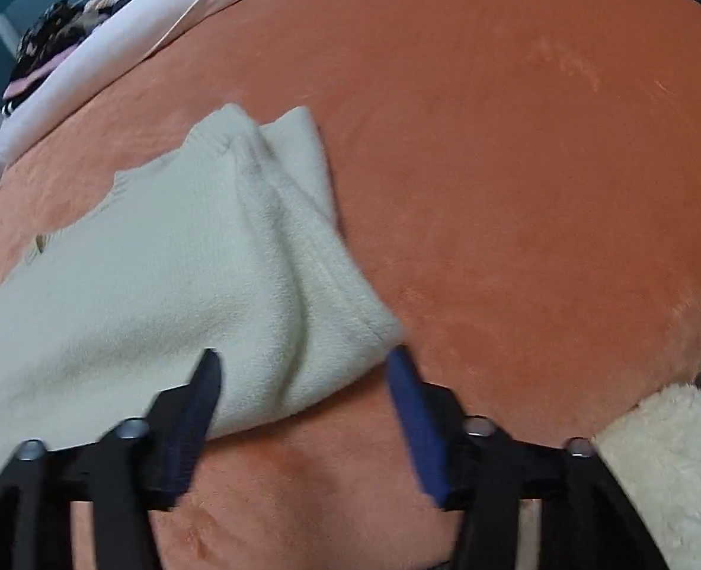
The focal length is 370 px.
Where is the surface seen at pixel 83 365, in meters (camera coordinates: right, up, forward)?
(-0.160, -0.052, 0.176)

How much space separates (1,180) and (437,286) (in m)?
1.232

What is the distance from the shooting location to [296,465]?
134mm

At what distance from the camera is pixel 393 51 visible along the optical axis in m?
0.294

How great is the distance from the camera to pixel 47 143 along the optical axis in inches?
25.57

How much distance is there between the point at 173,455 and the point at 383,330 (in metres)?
0.094

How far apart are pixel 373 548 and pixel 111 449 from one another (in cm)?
9.8

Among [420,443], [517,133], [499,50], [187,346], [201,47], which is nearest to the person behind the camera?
[420,443]

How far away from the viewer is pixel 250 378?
138 millimetres

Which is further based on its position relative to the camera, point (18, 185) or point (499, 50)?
point (18, 185)

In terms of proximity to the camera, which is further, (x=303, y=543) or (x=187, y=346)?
(x=187, y=346)

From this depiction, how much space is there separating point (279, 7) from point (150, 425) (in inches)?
28.94

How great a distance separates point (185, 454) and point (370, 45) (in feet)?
1.239

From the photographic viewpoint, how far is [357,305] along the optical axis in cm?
15.0

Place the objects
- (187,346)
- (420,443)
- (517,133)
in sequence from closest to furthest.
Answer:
(420,443) → (187,346) → (517,133)

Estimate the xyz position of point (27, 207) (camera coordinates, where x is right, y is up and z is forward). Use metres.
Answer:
(-0.539, 0.124, 0.430)

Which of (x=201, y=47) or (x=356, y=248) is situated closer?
(x=356, y=248)

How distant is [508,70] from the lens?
0.233 meters

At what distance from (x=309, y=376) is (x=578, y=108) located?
0.777 feet

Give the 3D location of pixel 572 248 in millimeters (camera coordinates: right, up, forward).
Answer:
(104, 15, 149)

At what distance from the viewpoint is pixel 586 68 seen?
0.213m

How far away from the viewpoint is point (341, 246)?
168 millimetres

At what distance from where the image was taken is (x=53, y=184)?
428mm
